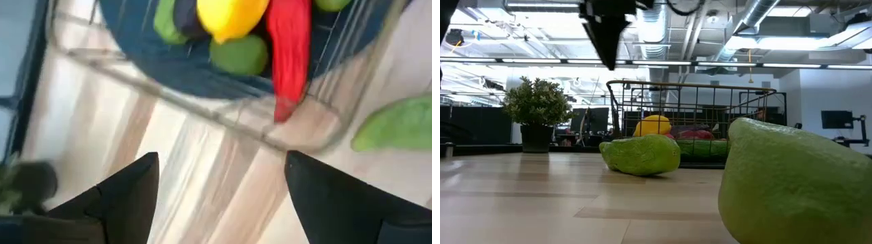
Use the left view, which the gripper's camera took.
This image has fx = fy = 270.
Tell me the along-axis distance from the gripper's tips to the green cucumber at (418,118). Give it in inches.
2.7 inches.
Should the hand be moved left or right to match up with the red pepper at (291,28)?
Right.
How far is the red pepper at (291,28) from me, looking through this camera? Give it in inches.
8.0 inches.
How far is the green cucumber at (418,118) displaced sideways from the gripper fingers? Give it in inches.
Right by 5.4 inches.
